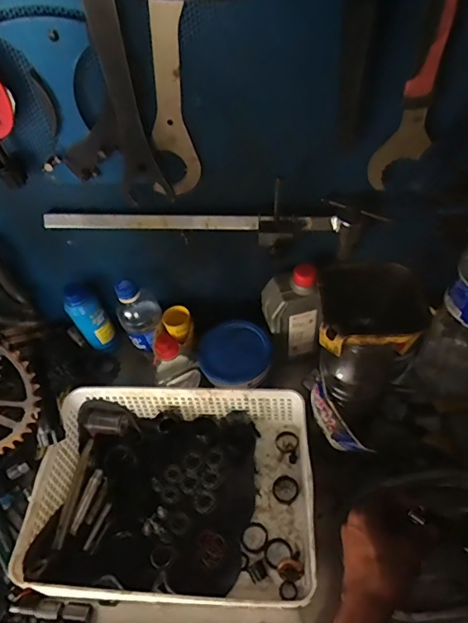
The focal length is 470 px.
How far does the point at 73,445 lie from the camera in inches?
25.95

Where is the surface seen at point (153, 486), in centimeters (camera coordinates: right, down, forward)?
(-10.8, 23.6, 63.8)

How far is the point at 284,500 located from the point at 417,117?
483mm

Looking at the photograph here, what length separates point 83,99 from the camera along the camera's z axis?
487mm

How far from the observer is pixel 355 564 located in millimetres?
459

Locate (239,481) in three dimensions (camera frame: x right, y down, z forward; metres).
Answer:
(0.007, 0.226, 0.627)

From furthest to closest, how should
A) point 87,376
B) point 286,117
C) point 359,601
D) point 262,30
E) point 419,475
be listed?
point 87,376, point 419,475, point 286,117, point 262,30, point 359,601

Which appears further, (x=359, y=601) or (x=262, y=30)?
(x=262, y=30)

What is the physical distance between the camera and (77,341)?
789 millimetres

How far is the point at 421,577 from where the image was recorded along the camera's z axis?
550 mm

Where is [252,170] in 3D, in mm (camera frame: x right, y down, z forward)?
(25, -187, 616)

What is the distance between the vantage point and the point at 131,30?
425 millimetres

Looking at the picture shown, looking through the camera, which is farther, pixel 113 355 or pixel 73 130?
pixel 113 355

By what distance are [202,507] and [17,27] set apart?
0.571 metres

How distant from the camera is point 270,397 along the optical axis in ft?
2.092

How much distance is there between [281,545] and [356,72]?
0.534 meters

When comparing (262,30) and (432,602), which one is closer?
(262,30)

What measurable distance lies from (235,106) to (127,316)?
32.4 centimetres

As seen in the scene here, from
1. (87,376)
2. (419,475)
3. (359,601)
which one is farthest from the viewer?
(87,376)

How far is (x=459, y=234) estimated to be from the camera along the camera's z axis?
556 millimetres

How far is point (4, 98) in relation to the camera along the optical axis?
47.1cm

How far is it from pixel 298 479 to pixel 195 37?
561 mm

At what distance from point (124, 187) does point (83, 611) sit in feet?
1.613
